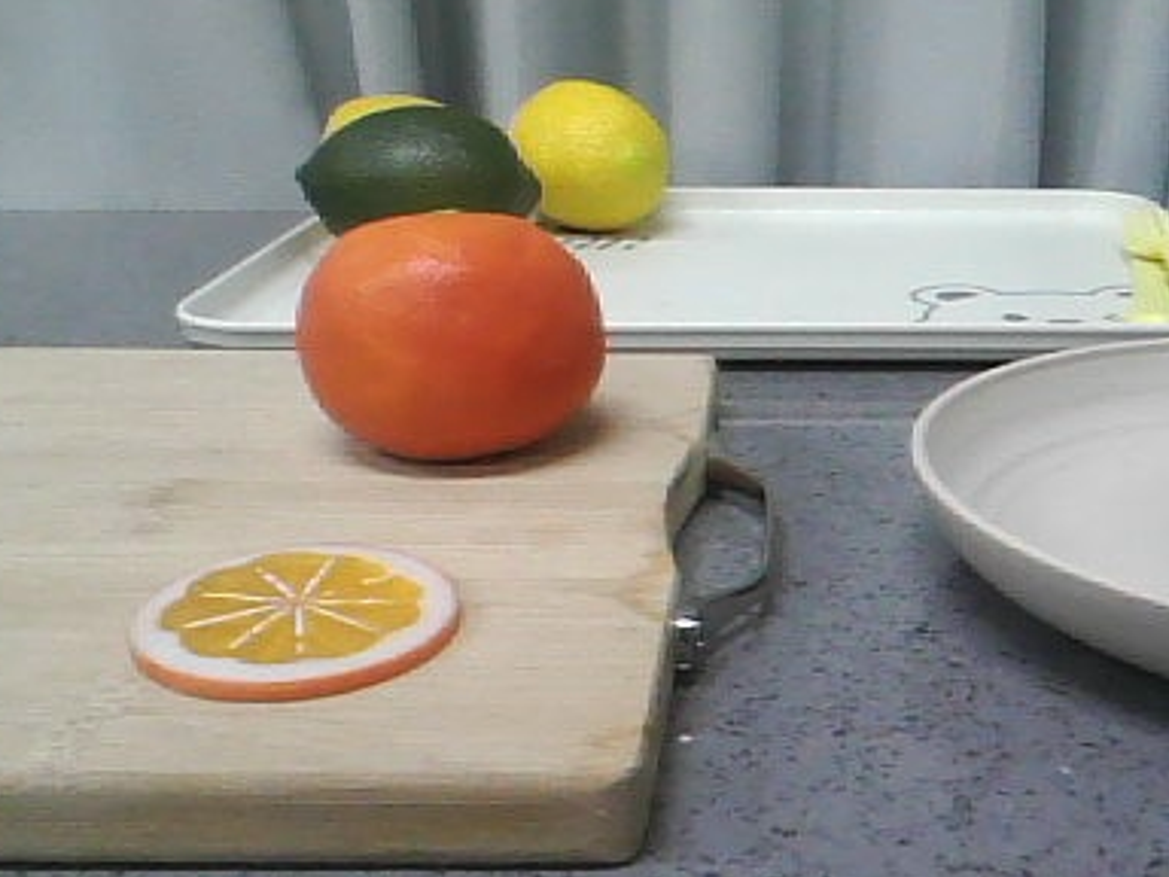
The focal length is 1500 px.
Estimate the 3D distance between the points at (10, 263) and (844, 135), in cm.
43.6
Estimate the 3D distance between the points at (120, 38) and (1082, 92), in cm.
47.3
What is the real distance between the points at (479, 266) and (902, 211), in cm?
42.0
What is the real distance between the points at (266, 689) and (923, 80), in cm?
58.6
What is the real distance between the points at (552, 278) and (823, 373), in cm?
15.8
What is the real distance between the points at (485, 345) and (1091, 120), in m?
0.52
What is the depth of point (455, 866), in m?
0.23
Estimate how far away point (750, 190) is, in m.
0.74
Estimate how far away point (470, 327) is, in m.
0.33
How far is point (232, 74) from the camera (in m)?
0.72
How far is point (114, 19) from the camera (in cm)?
71.2
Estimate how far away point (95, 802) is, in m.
0.23
